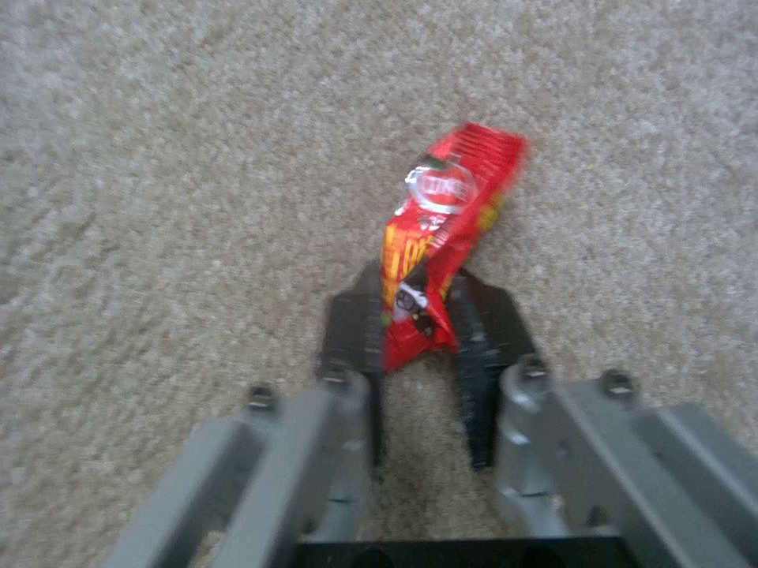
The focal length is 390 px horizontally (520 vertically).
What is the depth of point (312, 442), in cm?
6.9
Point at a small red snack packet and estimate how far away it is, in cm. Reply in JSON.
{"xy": [459, 184], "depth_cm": 11.4}
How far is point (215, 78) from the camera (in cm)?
14.8
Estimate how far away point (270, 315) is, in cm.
12.9
